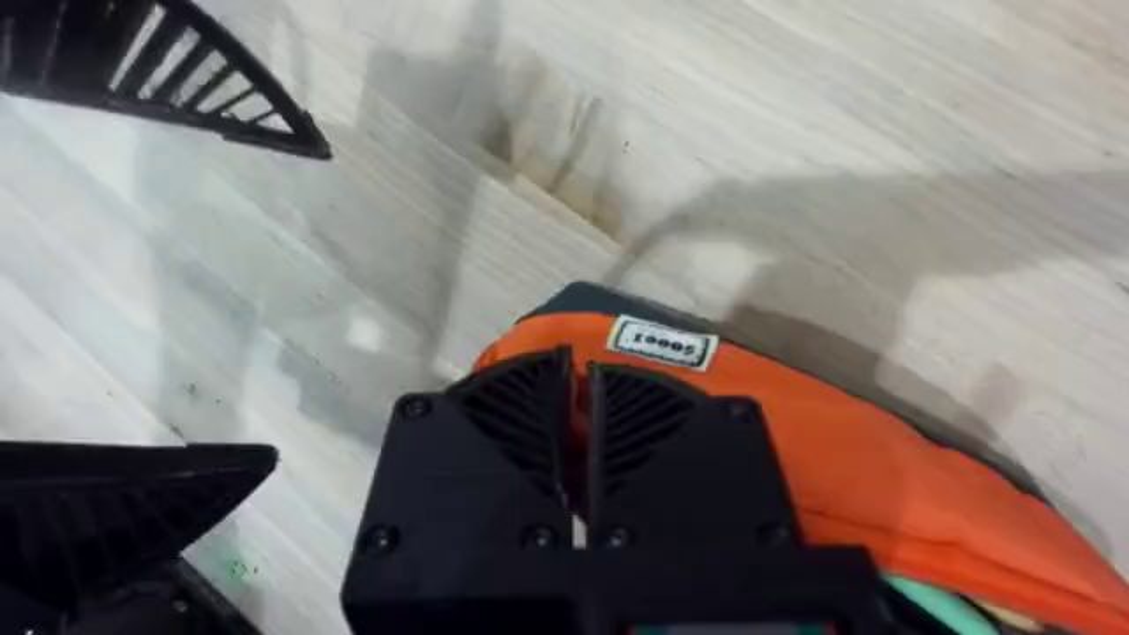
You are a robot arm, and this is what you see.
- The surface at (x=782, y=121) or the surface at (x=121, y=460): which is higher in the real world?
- The surface at (x=121, y=460)
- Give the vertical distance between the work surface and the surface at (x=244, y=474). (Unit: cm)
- 11.6 centimeters
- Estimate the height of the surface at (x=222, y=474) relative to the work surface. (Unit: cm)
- 12.1 centimeters
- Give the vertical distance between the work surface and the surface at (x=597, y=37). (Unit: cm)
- 0.0 centimeters
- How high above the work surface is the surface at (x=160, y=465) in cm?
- 13.2 centimeters
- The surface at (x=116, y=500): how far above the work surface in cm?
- 14.2 centimeters
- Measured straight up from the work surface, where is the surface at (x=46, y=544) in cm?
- 15.6 centimeters
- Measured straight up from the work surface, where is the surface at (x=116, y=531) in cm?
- 14.2 centimeters
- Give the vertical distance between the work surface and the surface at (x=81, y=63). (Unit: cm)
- 17.2 centimeters
